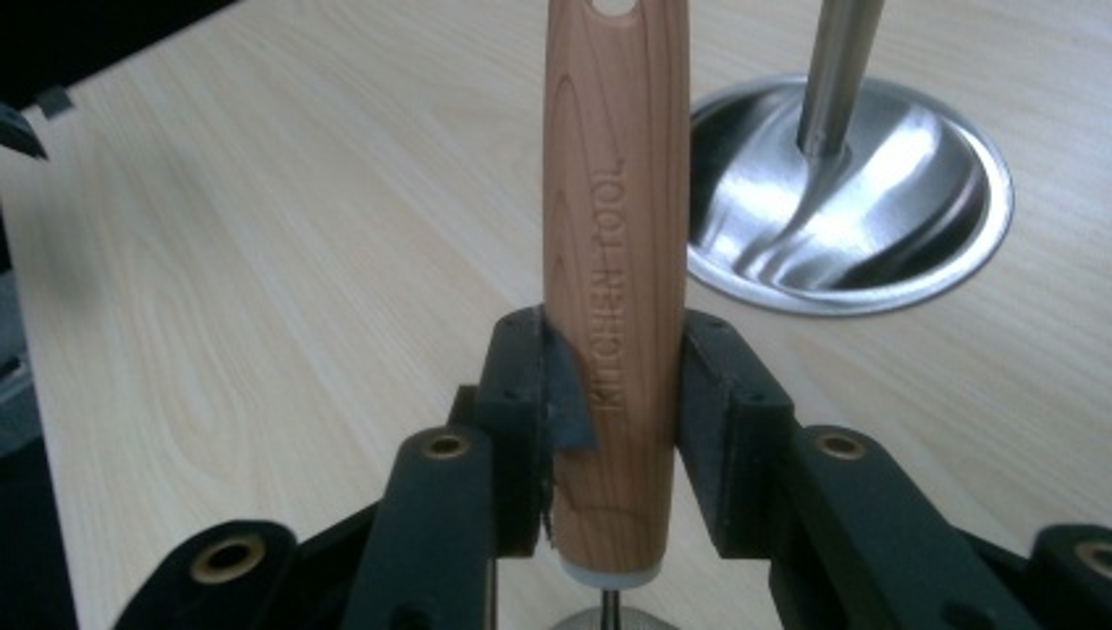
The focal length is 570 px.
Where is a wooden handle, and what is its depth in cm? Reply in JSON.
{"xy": [615, 85], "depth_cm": 7.9}
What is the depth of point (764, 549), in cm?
7.7
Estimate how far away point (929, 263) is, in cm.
20.7
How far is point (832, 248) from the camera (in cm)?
21.8
